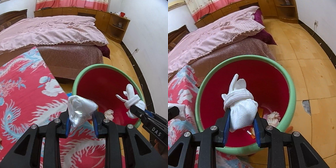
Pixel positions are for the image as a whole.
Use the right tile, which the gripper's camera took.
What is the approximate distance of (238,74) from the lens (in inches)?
11.01

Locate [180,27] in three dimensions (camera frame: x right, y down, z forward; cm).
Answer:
(-210.5, -179.4, 164.6)

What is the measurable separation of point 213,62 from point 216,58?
0.185ft

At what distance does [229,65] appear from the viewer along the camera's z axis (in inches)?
10.22

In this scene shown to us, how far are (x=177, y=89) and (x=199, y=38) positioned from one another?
1.000 m

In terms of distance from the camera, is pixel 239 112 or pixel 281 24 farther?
pixel 281 24

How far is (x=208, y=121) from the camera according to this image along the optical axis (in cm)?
20.7

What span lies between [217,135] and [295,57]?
1.073 meters

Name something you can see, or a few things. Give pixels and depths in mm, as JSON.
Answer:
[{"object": "bin", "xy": [292, 93], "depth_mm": 141}, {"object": "wooden floor", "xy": [316, 75], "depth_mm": 715}]

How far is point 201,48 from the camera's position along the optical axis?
1.920ft

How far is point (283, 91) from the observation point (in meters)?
0.214

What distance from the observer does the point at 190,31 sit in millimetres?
2092

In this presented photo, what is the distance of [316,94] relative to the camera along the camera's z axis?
620 millimetres

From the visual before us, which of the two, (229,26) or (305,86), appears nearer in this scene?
(229,26)

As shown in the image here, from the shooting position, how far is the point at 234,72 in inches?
10.85

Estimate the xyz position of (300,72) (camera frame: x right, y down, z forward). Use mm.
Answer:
(480, -118, 793)

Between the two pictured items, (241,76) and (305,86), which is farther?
(305,86)

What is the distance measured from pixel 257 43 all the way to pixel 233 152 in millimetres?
543
